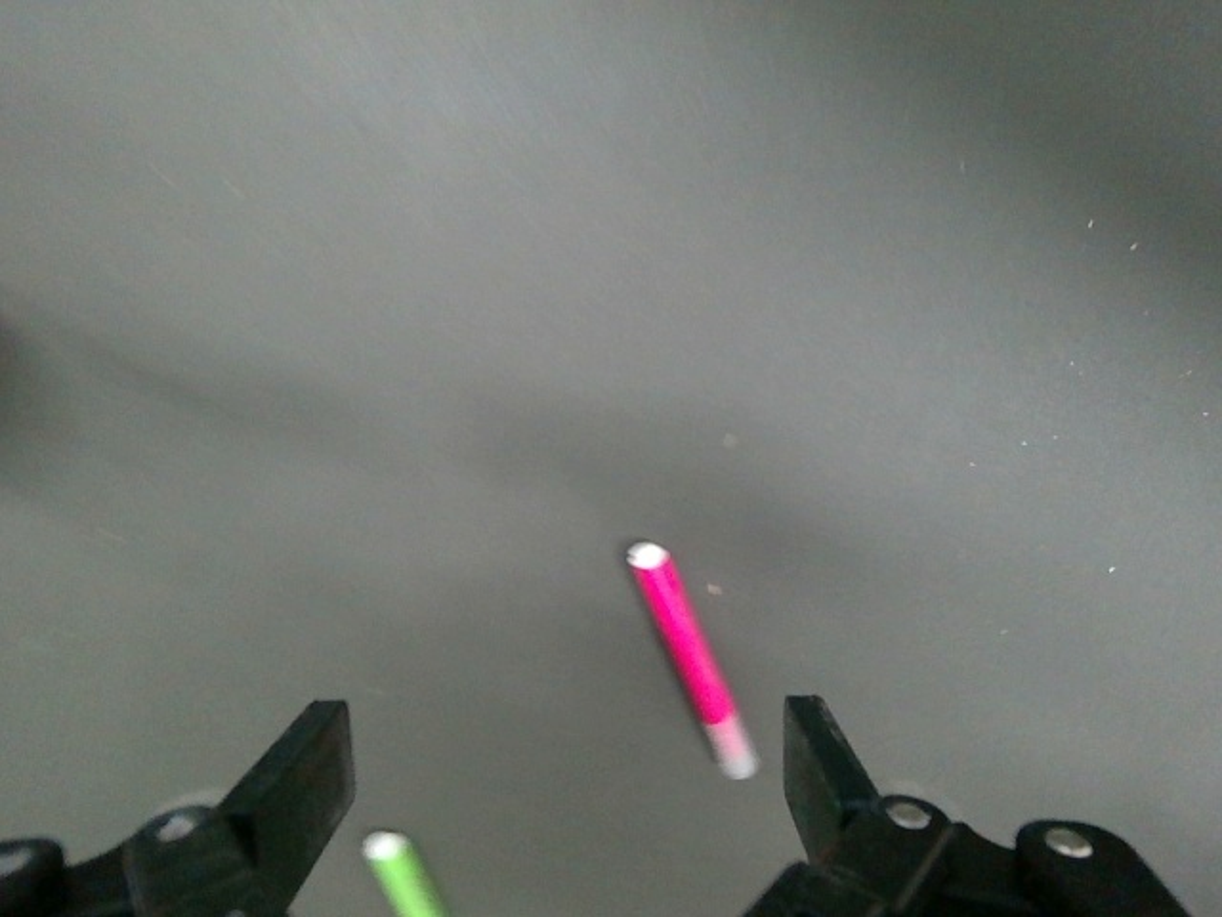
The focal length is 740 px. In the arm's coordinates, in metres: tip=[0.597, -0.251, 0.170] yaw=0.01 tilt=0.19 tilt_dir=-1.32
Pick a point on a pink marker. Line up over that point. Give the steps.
Pink marker: pixel (652, 562)
Spot straight below the gripper: (575, 501)
Gap right in the image ≈ 0.034 m
Gap up in the image ≈ -0.028 m
Image right, in the arm's axes = (cos(yaw), sin(yaw)) = (cos(0.01), sin(0.01)) = (1.000, 0.010)
Image up, in the arm's axes = (-sin(yaw), cos(yaw)) = (-0.010, 1.000)
Move = gap right * image right + gap up * image up = 0.034 * (1.000, 0.010) + (-0.028) * (-0.010, 1.000) = (0.034, -0.028) m
Goal = tip + move = (0.597, -0.251) + (0.034, -0.028) = (0.631, -0.279) m
Length of the move = sqrt(0.034^2 + (-0.028)^2) = 0.044 m
Already lined up (within 0.02 m)? 0.044 >= 0.02, so no
